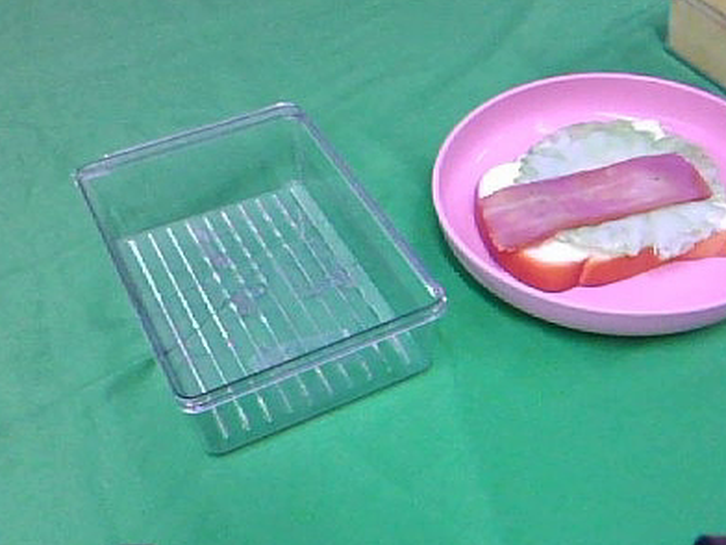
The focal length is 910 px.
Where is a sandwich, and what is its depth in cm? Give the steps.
Location: (612, 201)
Edge pixels: (480, 228), (719, 174)
Size in the image = sqrt((719 - 480)**2 + (228 - 174)**2) = 245 px
True size ~ 14.3 cm
Distance = focal length * true size / size in the image = 910 * 14.3 / 245 = 53.1 cm
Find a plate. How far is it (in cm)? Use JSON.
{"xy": [686, 295], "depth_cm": 49.4}
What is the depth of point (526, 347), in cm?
47.6
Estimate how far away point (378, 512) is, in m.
0.413
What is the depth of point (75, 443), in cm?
44.0
